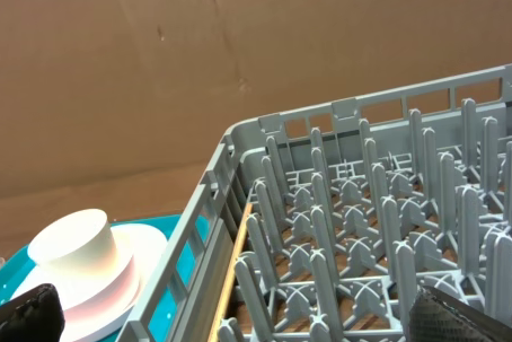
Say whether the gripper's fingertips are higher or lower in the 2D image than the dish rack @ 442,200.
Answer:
The gripper's fingertips are lower in the 2D image.
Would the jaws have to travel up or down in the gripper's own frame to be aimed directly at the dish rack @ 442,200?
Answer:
It's down in the gripper's frame.
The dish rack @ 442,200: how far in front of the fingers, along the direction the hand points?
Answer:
21.1cm along the approach axis.
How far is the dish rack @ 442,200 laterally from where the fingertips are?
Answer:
Roughly 18.2cm right for the dish rack @ 442,200.
